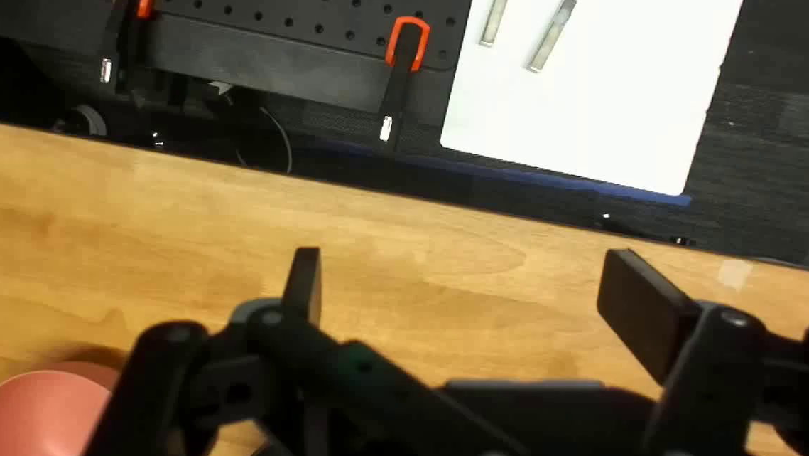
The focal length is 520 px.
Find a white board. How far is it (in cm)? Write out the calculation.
Position in the image: (587, 95)
Endpoints: (468, 20), (717, 76)
Size in the image = sqrt((717 - 468)**2 + (76 - 20)**2) = 255 px
True size ~ 20.7 cm
Depth = focal length * true size / size in the image = 520 * 20.7 / 255 = 42.2 cm
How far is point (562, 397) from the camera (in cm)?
9.4
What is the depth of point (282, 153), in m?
1.23
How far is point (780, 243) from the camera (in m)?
1.19
